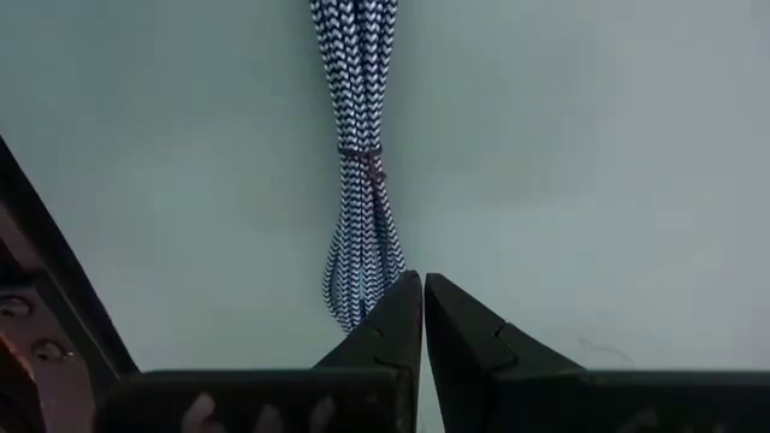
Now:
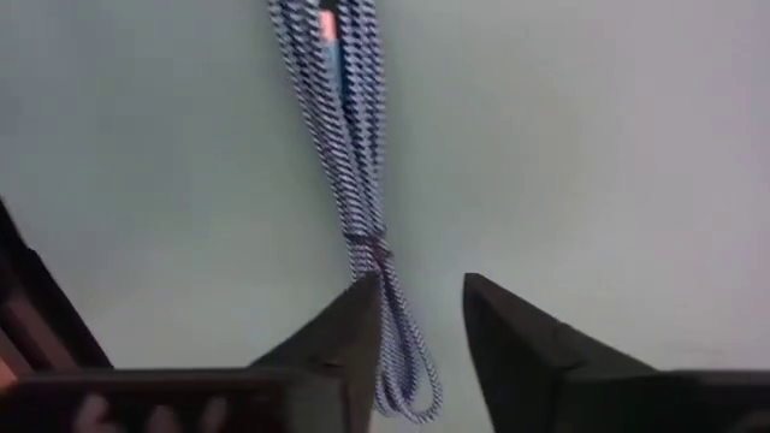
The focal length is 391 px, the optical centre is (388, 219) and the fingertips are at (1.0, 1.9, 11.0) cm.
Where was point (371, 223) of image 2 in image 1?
[368, 139]
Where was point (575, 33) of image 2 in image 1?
out of view
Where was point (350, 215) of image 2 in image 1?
[349, 127]
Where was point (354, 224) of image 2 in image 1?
[351, 138]
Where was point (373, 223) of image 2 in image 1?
[370, 139]
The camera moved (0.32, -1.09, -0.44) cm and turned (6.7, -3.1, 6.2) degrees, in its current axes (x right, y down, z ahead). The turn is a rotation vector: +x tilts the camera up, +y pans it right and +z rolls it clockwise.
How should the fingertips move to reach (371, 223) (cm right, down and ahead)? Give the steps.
In image 1: (368, 139)
Lens distortion: small
With the camera's turn undone = (368, 139) rotated by (-6.7, 3.1, -6.2) degrees = (383, 187)
Parallax in y = 187 - 223 = -36 px
Pixels from centre = 187 - 219 = -32 px
Depth = (focal length * move down - pixels from centre * move ahead) / parallax = (391 * (-1.09) - (-32) * (-0.44)) / (-36) = (-426.19 - 14.08) / (-36) = -440.27 / (-36) = 12.2 cm
Right of the camera = (x - centre x) * depth / focal length = (371 - 388) * 12.2 / 391 = -0.5 cm
Down from the camera = (y - centre y) * depth / focal length = (223 - 219) * 12.2 / 391 = 0.1 cm
From the fingertips = (right, down, depth) - fingertips = (-0.5, 0.1, 12.2) - (1.0, 1.9, 11.0) = (-1.5, -1.8, 1.2) cm
Would closing now pinch that exact spot? no
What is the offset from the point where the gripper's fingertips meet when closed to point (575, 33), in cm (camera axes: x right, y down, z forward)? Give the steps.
In image 1: out of view, so can't triangulate
Depth by eye ≈ 11.0 cm
Right of the camera = (x - centre x) * depth / focal length = (575 - 388) * 11.0 / 391 = 5.3 cm
Down from the camera = (y - centre y) * depth / focal length = (33 - 219) * 11.0 / 391 = -5.2 cm
From the fingertips = (right, down, depth) - fingertips = (5.3, -5.2, 11.0) - (1.0, 1.9, 11.0) = (4.3, -7.1, 0.0) cm
Would closing now pinch that exact spot? no
